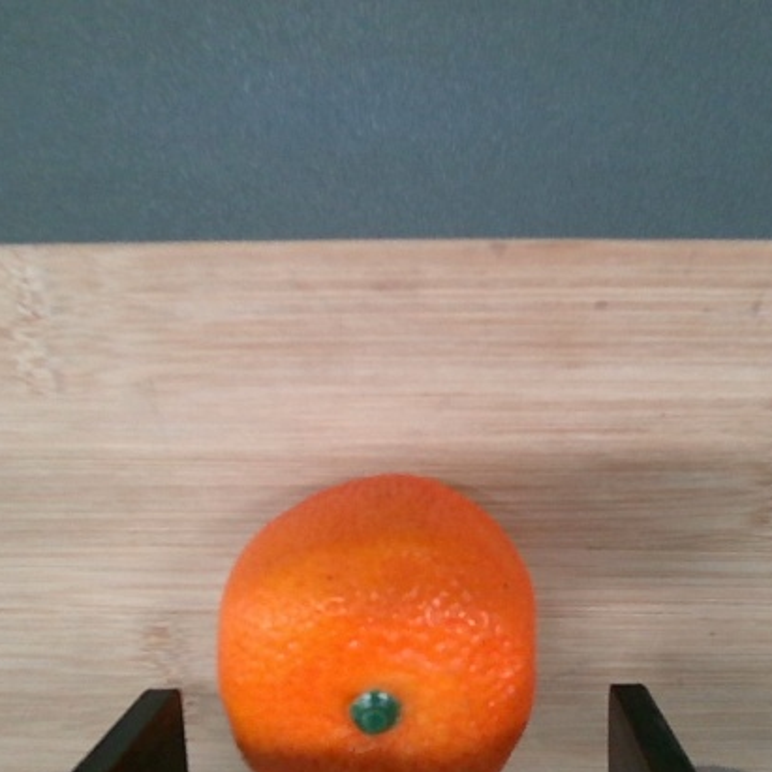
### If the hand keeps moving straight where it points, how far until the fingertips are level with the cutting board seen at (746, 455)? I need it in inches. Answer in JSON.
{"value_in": 0.6}

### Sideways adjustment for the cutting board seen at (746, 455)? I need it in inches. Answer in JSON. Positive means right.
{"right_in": 3.2}

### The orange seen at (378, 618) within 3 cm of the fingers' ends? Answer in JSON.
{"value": false}

